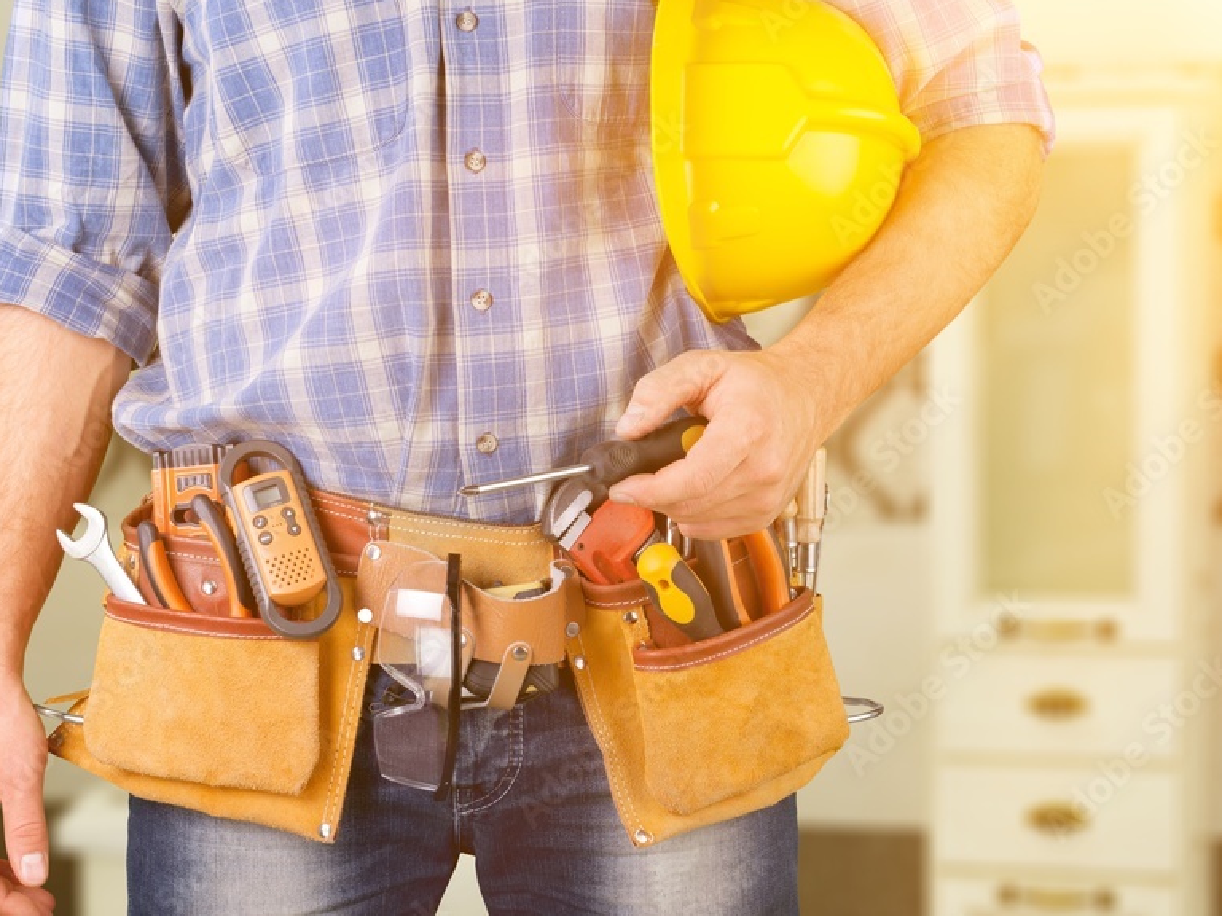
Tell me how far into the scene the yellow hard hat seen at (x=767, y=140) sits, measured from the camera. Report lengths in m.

1.248 metres, roughly.

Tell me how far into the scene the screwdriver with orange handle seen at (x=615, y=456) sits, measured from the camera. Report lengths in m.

1.192 metres, roughly.

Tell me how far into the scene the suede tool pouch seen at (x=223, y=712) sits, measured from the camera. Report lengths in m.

1.244 metres, roughly.

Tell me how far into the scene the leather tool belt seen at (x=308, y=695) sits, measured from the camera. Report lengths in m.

1.238 metres, roughly.

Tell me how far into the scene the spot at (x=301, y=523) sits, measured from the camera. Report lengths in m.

1.244 metres, roughly.

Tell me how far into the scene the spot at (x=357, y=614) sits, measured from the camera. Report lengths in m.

1.255 metres, roughly.

